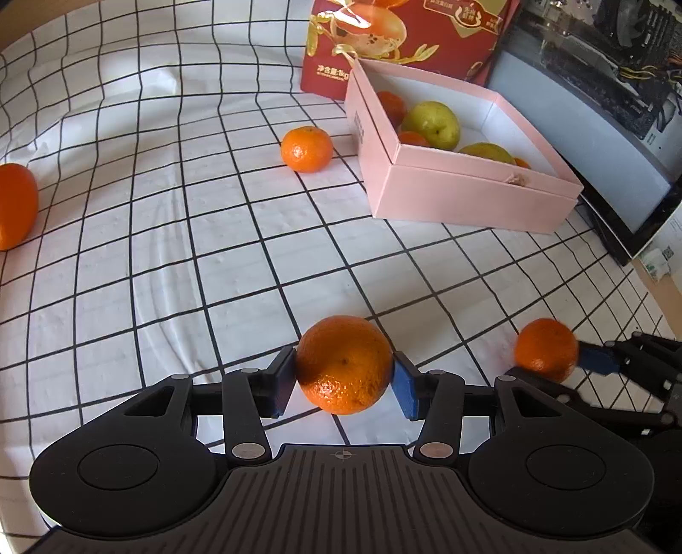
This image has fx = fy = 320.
Operator: What's the distance to the dark-framed screen at (597, 141) from the camera position?
[A] 26.3 cm [B] 15.3 cm
Robot: A
Operator: If I drew a straight line from the pink box at (469, 196) to the dark-framed screen at (597, 141), how long would it be?
[A] 8.5 cm [B] 23.6 cm [C] 5.1 cm [D] 14.2 cm
Robot: B
Operator: Is it the case that the surface at (356, 79) lies farther from the camera than the tangerine at (307, 149)?
[A] No [B] Yes
Robot: B
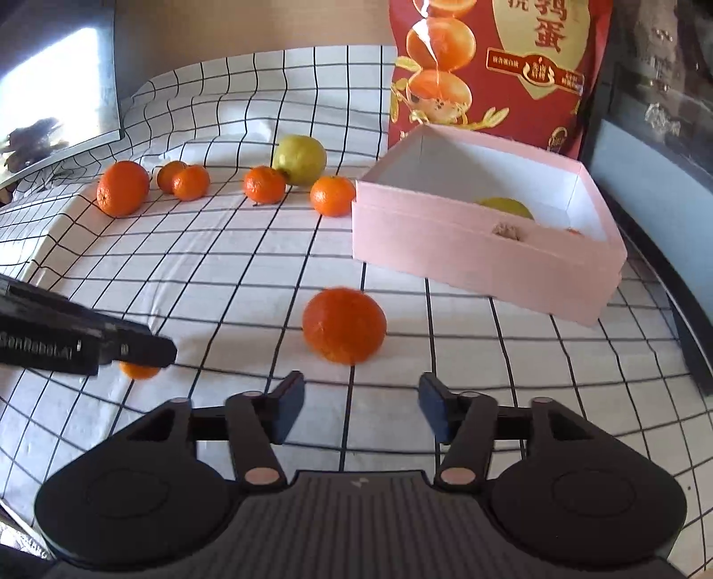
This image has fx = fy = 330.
Operator: What's the distance to the red snack bag at (494, 70) from the camera position?
[A] 17.4 cm [B] 45.2 cm [C] 73.0 cm [D] 28.0 cm
Robot: D
Operator: If I drew a straight line from the surface at (272, 300) to the pink box at (485, 262), how long would it be?
[A] 29.2 cm [B] 15.1 cm
Robot: B
Operator: Is it the case that the surface at (236, 146) lies farther from the camera than the loose mandarin at (345, 324)?
[A] Yes [B] No
Robot: A
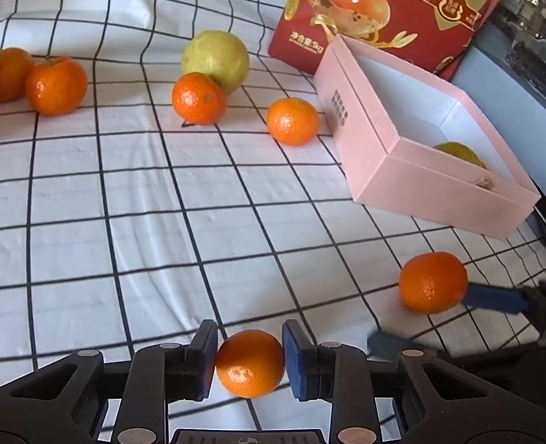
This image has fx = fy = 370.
Operator: What's the distance to the surface at (495, 48) from the camera position?
[A] 126.5 cm [B] 46.6 cm [C] 208.4 cm [D] 76.8 cm
Robot: B
Operator: If I drew a straight line from the yellow-green fruit at (215, 59) to the surface at (465, 319), how long would it be?
[A] 9.3 cm [B] 16.2 cm [C] 49.1 cm [D] 28.2 cm
Robot: D
Operator: Is it the case that the yellow-green fruit at (215, 59) lies farther from the camera than the small tangerine at (250, 362)?
[A] Yes [B] No
Robot: A
